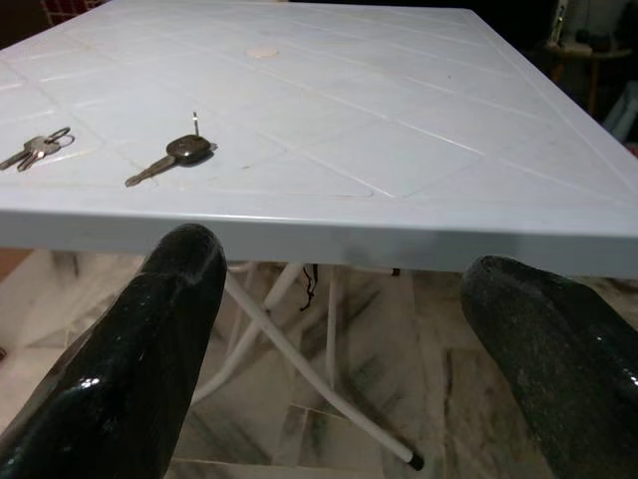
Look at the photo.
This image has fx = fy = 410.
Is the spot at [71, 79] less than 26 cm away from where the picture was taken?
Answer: No.
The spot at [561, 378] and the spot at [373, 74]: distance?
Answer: 50.3 cm.
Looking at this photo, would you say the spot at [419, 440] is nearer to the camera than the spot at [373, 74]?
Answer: No.
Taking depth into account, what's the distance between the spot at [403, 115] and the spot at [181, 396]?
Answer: 39.2 cm.
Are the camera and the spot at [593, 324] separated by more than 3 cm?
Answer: Yes.
